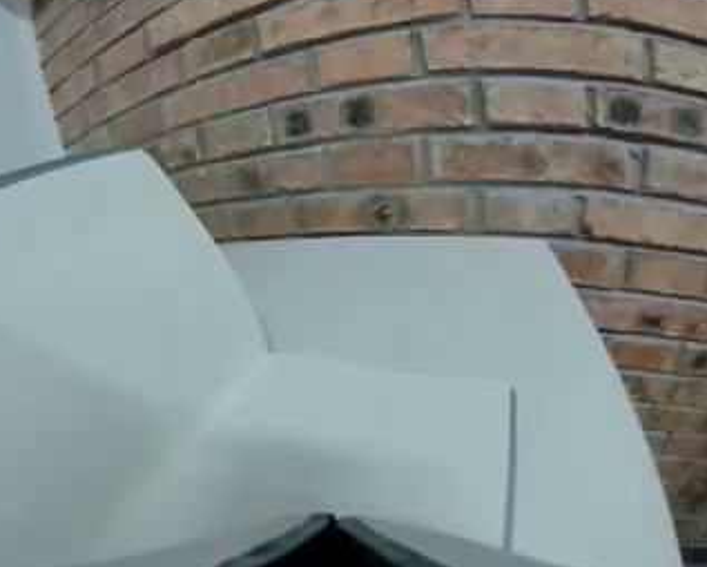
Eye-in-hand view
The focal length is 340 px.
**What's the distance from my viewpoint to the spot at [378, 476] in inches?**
It's 4.9 inches away.

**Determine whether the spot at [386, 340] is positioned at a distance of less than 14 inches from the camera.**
yes

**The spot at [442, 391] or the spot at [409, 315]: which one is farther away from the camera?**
I think the spot at [409, 315].

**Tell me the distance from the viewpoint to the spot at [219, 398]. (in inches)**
Depth: 6.9 inches.

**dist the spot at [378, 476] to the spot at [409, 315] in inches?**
roughly 5.5 inches

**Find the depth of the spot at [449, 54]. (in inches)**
13.5 inches from the camera.

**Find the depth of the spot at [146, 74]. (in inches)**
Maybe 17.3 inches.

